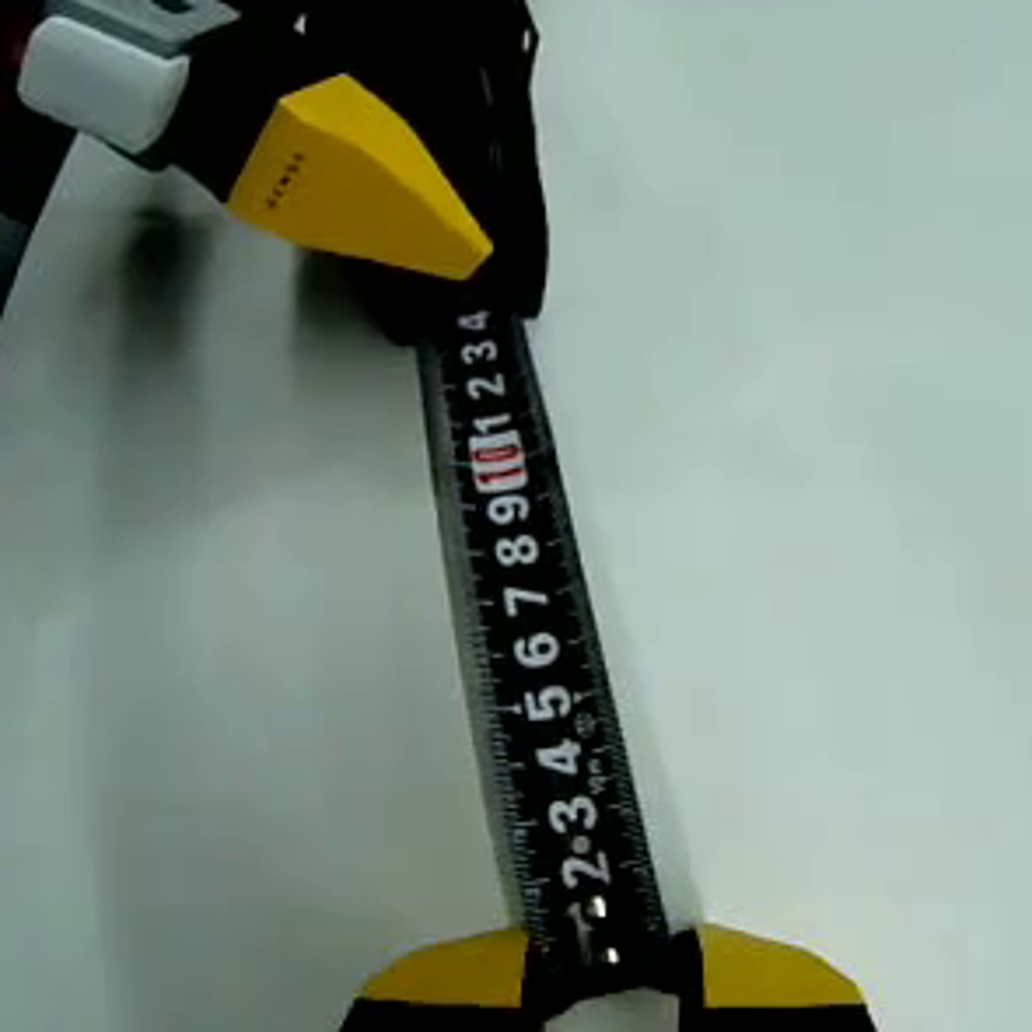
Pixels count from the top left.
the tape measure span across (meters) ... 0.022
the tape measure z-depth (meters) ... 0.116
